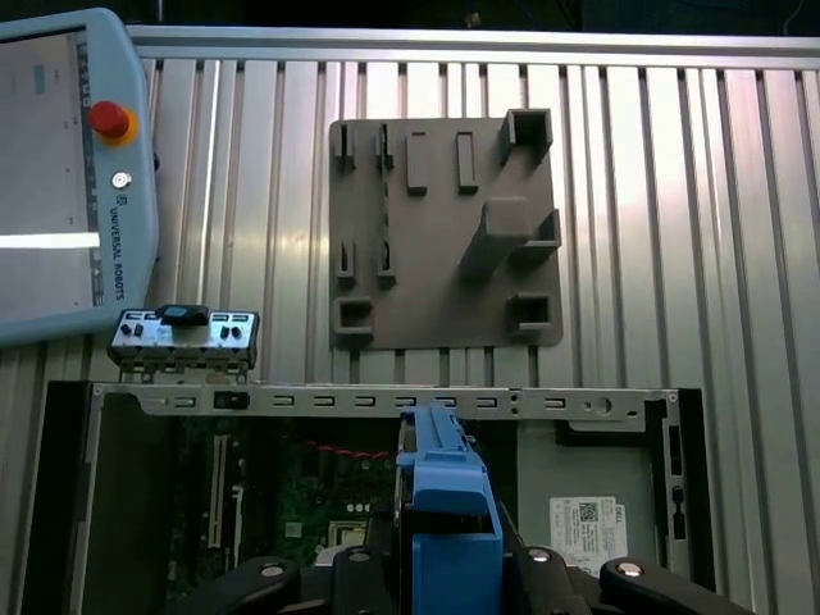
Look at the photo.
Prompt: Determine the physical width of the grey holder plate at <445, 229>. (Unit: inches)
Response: 8 inches wide.

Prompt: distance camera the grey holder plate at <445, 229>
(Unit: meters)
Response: Maybe 0.46 meters.

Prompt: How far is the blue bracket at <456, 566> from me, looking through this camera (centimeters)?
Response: Depth: 11 centimeters.

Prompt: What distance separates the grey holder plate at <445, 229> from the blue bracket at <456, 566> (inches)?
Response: Approximately 15 inches.

